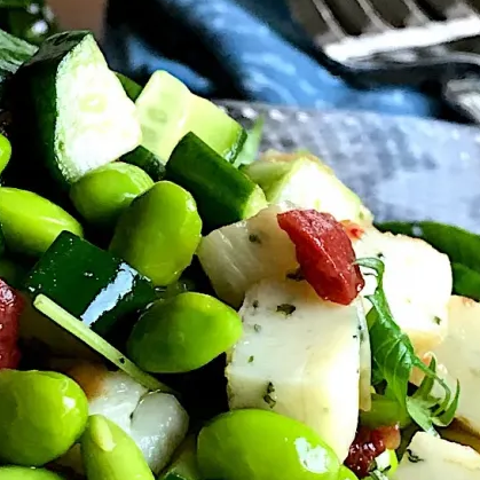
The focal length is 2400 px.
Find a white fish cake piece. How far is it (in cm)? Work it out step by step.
Location: (298, 359)
Edges: (257, 285), (347, 450)
Size in pixels = sqrt((347 - 257)^2 + (450 - 285)^2) = 188 px
Real size ≈ 2.4 cm
Distance = focal length * real size / size in pixels = 2400 * 2.4 / 188 = 30.6 cm
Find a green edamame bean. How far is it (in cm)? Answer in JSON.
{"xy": [268, 458], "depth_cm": 29.6}
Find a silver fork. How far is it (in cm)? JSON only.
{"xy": [374, 12], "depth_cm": 51.6}
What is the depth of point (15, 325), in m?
0.306
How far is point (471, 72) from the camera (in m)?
0.493
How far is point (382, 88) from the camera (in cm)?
49.6
